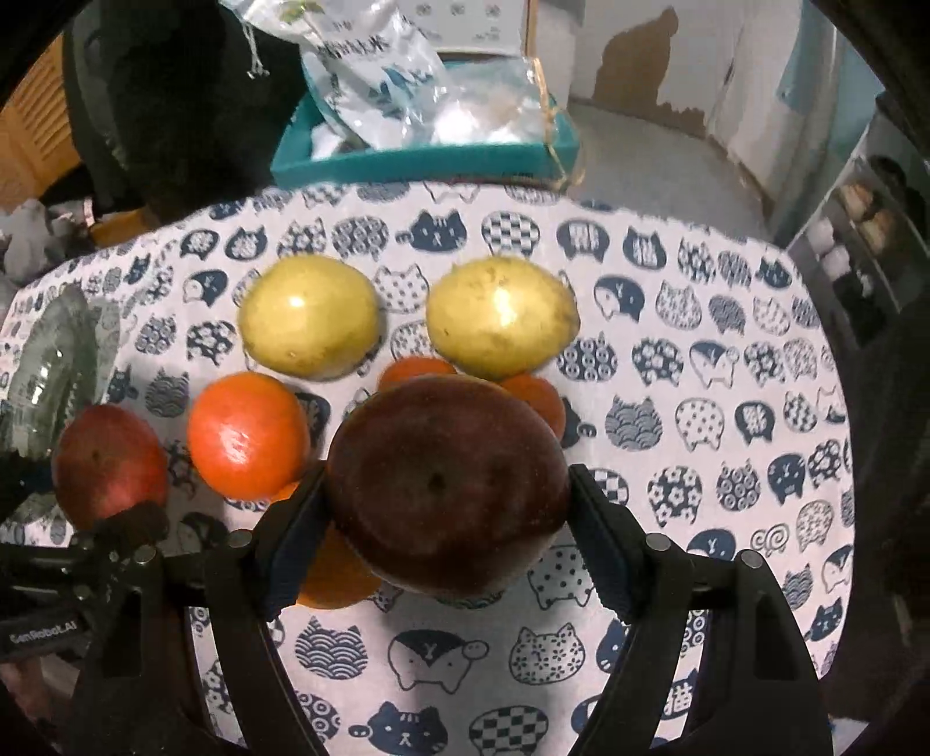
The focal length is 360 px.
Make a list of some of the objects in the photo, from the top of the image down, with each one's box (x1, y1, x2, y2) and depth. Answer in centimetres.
- teal box: [271, 94, 580, 189], 31.7 cm
- yellow potato: [238, 255, 380, 380], 16.3 cm
- yellow potato: [426, 256, 580, 380], 16.4 cm
- orange fruit: [378, 356, 457, 390], 17.4 cm
- orange fruit: [188, 372, 312, 500], 14.3 cm
- orange fruit: [499, 373, 567, 440], 17.0 cm
- orange fruit: [271, 483, 381, 609], 12.4 cm

